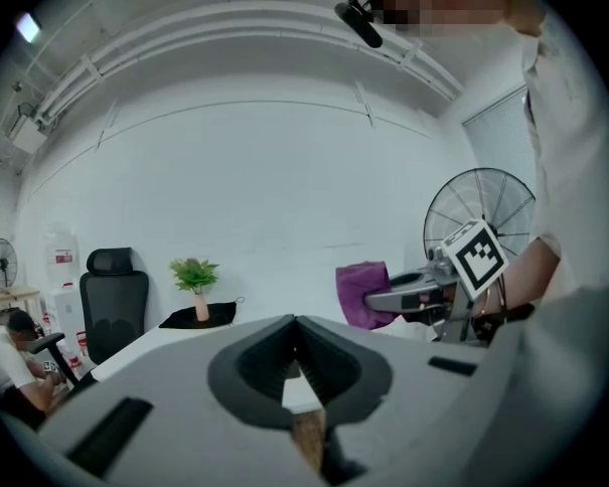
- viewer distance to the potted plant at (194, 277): 558 mm
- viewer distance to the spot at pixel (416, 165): 1133 mm
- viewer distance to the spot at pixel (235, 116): 809 mm
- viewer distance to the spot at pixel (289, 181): 865 mm
